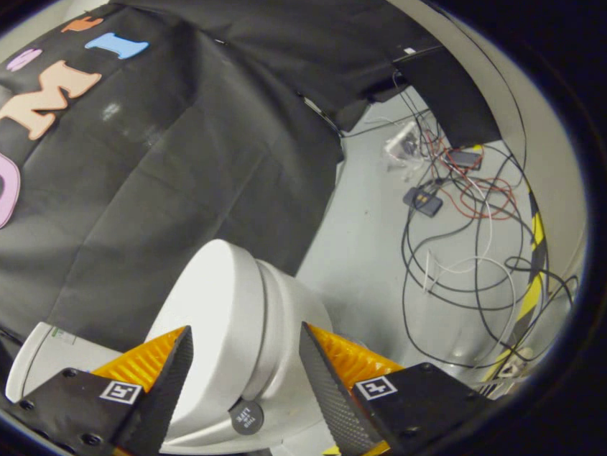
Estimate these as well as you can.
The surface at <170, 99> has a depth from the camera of 22.7 inches.
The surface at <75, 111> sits 14.4 inches from the camera.
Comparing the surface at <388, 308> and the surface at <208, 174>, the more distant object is the surface at <208, 174>.
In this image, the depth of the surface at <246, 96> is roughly 28.9 inches.
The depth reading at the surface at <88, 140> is 16.7 inches.
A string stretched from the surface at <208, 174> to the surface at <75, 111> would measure 21.3 inches.
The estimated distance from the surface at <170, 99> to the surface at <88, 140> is 12.2 inches.
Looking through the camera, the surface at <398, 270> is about 17.8 inches away.
